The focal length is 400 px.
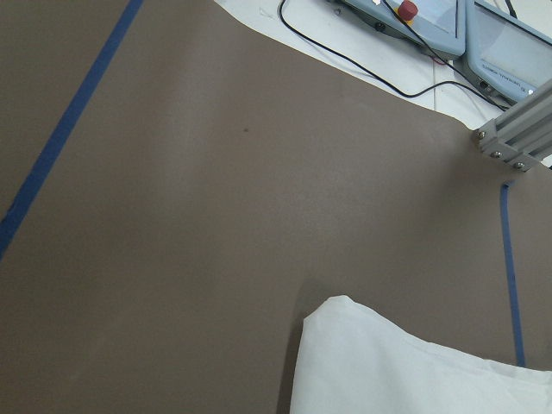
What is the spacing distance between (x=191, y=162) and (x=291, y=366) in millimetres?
161

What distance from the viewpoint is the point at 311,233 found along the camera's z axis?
12.31 inches

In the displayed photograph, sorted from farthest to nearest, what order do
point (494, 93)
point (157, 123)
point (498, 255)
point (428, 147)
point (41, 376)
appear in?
point (494, 93)
point (428, 147)
point (498, 255)
point (157, 123)
point (41, 376)

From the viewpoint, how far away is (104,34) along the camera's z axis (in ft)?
1.038

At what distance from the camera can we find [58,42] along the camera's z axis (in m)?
0.298

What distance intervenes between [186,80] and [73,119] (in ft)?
0.310

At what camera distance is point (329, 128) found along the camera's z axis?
0.367 metres

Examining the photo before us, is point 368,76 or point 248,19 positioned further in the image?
point 368,76

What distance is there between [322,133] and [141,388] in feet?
0.808

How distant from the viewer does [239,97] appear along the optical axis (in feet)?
1.121

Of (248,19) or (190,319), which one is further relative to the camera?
(248,19)

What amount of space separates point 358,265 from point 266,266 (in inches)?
3.08

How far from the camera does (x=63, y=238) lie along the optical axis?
24.4 cm

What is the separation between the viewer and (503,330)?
344mm

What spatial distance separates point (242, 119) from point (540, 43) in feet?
2.438

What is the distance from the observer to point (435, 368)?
0.995 ft

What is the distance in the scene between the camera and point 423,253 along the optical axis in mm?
347

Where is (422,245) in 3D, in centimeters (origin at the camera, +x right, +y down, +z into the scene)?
(12.7, 3.1, 35.0)

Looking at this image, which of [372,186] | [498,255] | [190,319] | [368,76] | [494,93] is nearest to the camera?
[190,319]

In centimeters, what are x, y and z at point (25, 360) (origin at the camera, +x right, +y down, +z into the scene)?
(-13.3, 8.0, 21.2)

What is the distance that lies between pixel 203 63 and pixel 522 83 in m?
0.598

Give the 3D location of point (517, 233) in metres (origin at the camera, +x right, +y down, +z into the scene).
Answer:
(0.244, 0.024, 0.405)
